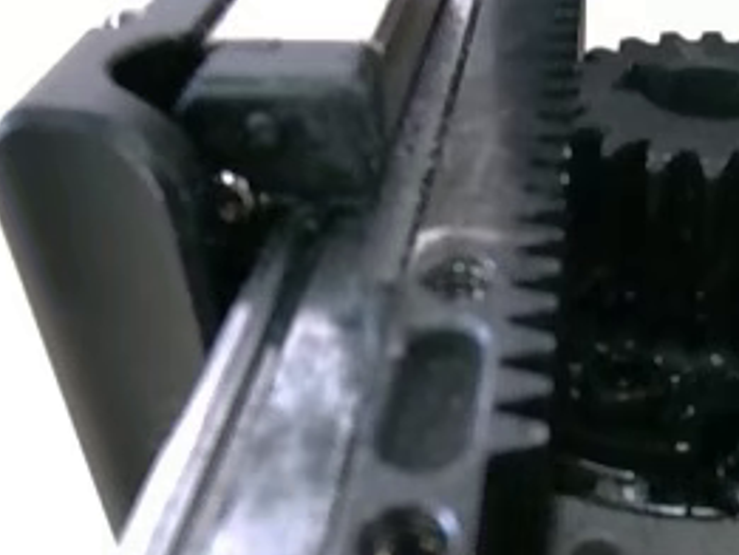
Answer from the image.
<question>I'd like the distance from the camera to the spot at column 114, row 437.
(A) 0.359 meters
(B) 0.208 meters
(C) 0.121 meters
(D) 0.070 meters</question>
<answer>(D)</answer>
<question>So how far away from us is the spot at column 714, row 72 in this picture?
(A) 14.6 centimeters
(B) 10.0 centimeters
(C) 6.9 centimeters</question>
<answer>(C)</answer>
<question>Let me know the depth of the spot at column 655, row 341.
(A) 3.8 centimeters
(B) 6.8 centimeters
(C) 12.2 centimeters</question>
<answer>(B)</answer>
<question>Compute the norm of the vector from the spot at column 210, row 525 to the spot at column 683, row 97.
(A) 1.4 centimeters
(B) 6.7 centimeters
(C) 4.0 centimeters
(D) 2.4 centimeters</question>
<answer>(C)</answer>
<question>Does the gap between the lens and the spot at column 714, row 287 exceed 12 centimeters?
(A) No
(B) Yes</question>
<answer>(A)</answer>
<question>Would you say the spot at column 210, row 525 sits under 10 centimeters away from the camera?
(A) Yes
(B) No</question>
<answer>(A)</answer>
